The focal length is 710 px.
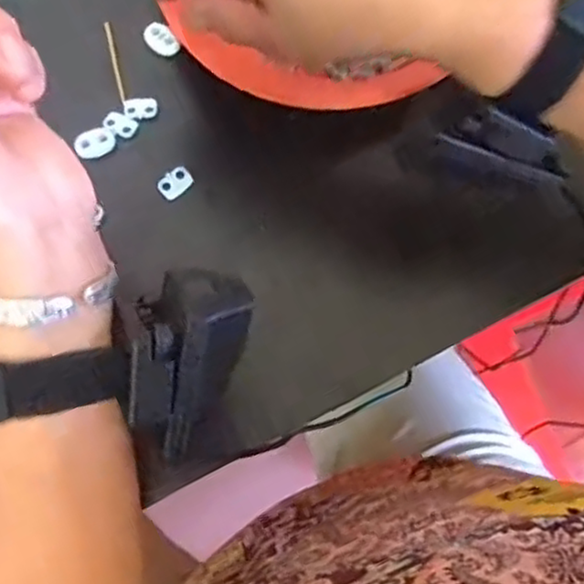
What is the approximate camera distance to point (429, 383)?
60.9 centimetres

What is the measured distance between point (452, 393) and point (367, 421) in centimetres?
8.0

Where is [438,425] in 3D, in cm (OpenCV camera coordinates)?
(11.7, 10.9, 59.1)

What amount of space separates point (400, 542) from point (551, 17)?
223 mm

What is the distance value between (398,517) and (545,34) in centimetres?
23.1

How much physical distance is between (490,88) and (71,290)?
17.9cm

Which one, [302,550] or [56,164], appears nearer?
[56,164]

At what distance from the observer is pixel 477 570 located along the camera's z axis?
0.26 m

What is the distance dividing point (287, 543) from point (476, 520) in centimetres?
12.7

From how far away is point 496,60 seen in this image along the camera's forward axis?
0.919 feet

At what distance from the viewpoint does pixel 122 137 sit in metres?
0.39

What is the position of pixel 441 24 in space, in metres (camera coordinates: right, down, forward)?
(0.056, -0.102, 0.278)

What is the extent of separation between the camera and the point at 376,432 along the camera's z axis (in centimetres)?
58.0

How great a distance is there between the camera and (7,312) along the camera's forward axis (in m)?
0.21

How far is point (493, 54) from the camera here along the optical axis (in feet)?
0.92

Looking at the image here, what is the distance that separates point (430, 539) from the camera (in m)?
0.31

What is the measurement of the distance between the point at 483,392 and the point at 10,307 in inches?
19.05

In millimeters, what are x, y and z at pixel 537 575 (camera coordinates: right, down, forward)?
(82, 96, 248)

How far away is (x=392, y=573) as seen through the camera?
0.930 feet
